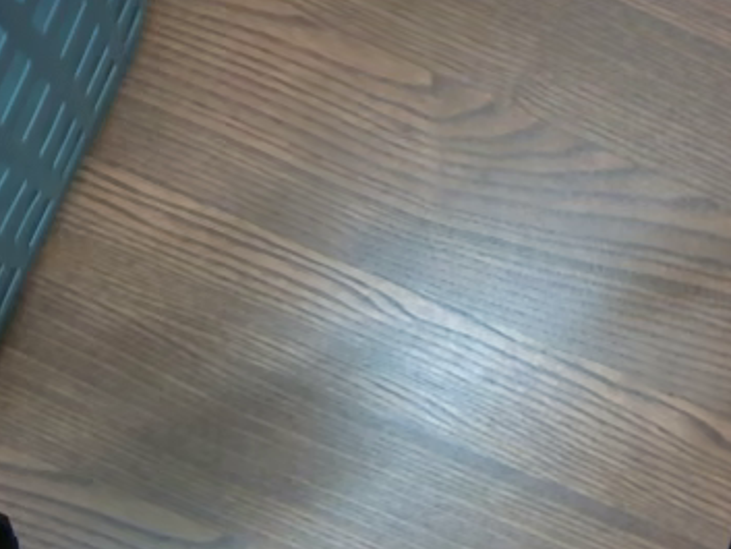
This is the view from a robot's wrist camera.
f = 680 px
Q: What is the distance between the camera and the spot at pixel column 396, row 373?
A) 37.1 centimetres
B) 23.0 centimetres
A: A
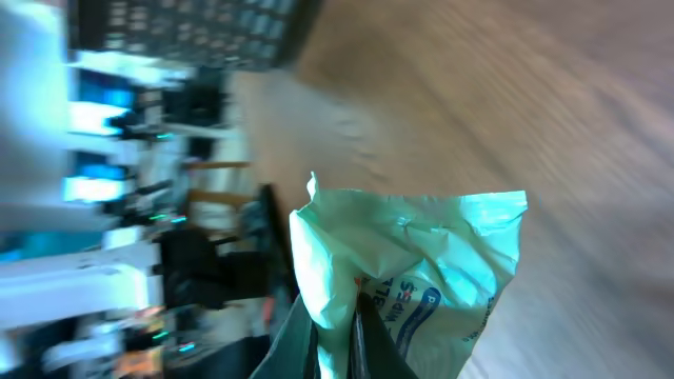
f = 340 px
Q: What is the distance between the camera and the spot at pixel column 619, row 111?
A) 27.6 centimetres
B) 17.8 centimetres
A: B
